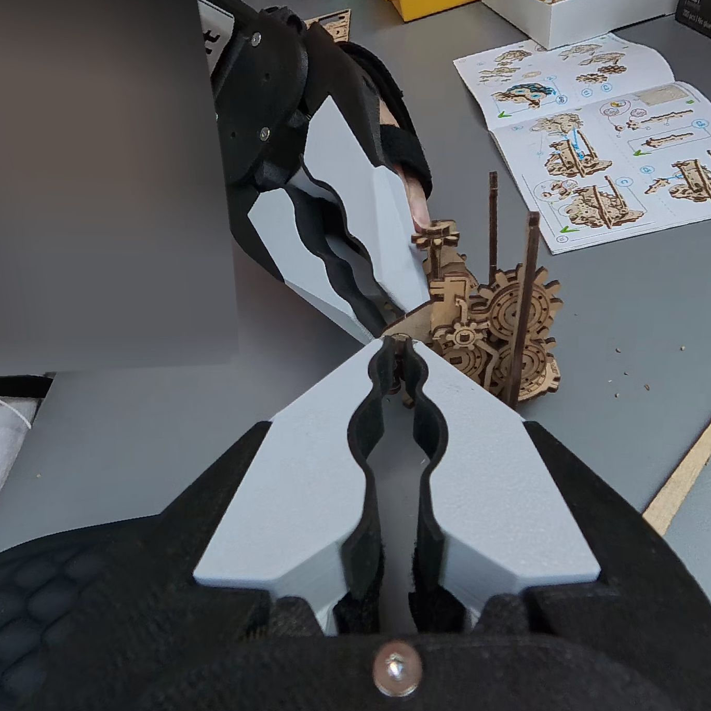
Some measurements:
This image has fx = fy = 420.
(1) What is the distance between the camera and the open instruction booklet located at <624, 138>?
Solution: 27.1cm
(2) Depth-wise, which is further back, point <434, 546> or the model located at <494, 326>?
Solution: The model located at <494, 326>
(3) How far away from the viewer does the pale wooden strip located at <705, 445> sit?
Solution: 14.2cm
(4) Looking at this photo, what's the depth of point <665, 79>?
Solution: 29.9cm
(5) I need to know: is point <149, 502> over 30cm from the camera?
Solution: No
